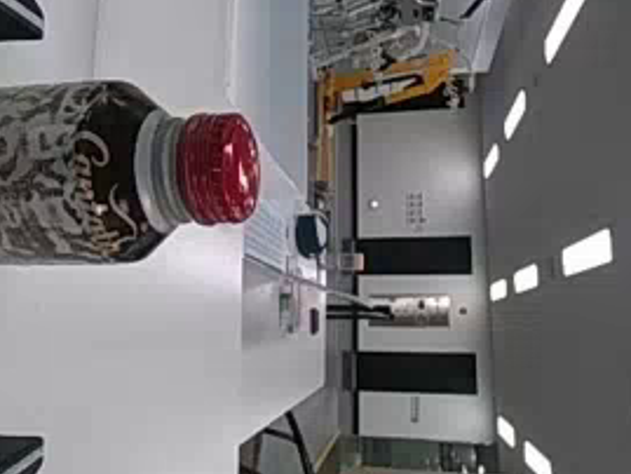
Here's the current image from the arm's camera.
Depth of the surface at (113, 8) from the viewer? Tell me briefly.
Answer: Its depth is about 0.32 m.
Range to the spot seen at (24, 174)? Tell me briefly.
Answer: About 0.15 m.
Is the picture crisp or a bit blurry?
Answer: A bit blurry and grainy
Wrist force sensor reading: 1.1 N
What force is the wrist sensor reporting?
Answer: The wrist sensor is reporting a force of 1.1 N.
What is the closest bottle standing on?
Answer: A white tabletop
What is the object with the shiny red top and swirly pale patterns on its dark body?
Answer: It is a bottle with a red screw cap.
Say the depth of the surface at (355, 15). Tell me briefly.
Answer: I'd estimate 4.18 m.
nearer the camera? the surface at (392, 200) or the surface at (414, 34)
Tell me briefly.
Answer: Pretty sure it's the surface at (414, 34).
